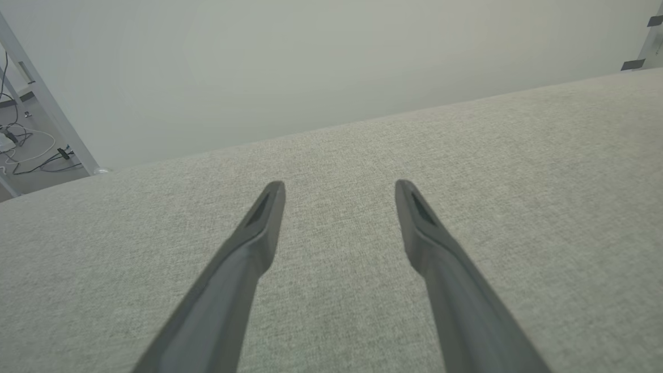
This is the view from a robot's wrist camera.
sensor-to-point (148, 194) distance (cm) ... 23.1
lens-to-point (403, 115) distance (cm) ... 32.3
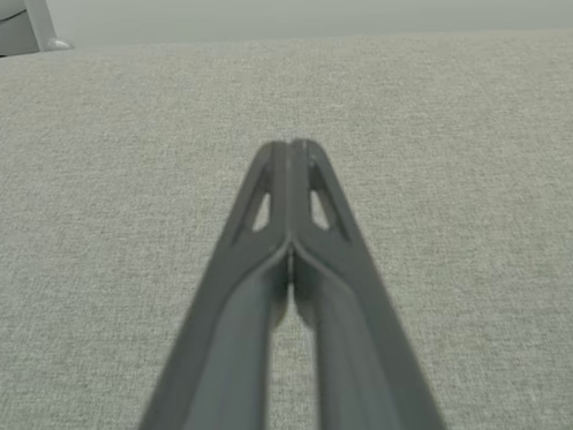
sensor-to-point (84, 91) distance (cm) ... 40.3
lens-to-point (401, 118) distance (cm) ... 34.9
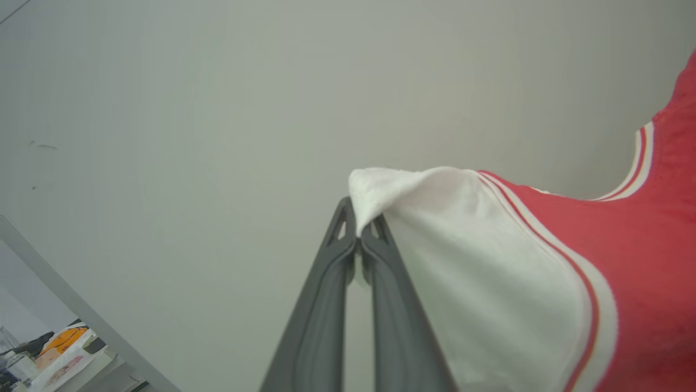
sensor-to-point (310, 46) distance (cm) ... 35.7
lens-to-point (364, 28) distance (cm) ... 35.5
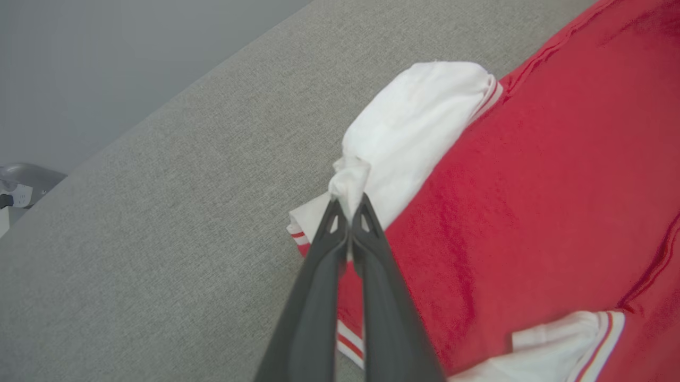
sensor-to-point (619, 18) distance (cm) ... 21.4
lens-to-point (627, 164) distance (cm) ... 17.9
